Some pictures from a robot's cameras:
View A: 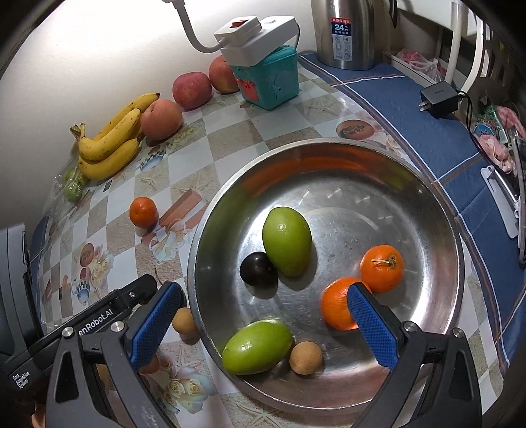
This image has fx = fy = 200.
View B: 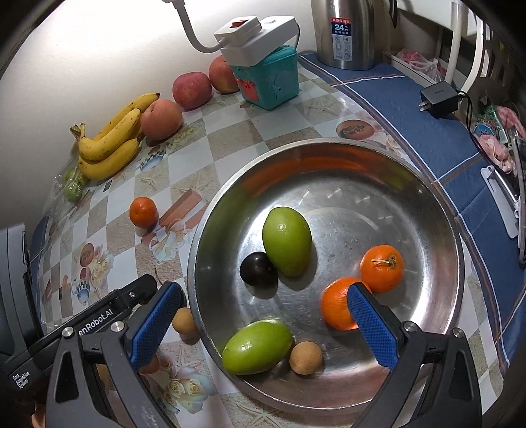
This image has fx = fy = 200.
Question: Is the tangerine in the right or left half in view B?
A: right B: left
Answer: A: right

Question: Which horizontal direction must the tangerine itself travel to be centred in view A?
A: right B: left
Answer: B: left

